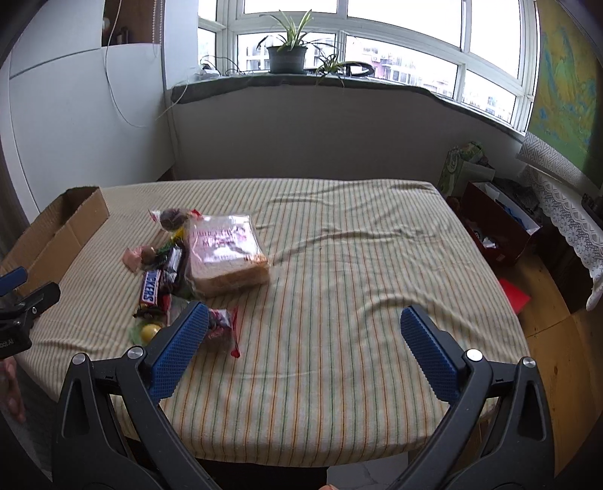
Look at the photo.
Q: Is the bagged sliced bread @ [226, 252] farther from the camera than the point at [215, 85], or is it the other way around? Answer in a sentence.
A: Of the pair the bagged sliced bread @ [226, 252] and the point at [215, 85], the one farther out is the point at [215, 85].
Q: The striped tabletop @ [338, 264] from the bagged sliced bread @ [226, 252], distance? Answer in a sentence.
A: A string stretched from the striped tabletop @ [338, 264] to the bagged sliced bread @ [226, 252] would measure 12.7 centimeters.
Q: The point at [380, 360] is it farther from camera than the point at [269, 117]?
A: nope
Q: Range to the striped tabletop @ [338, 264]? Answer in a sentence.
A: The range from the camera to the striped tabletop @ [338, 264] is 26.7 centimeters.
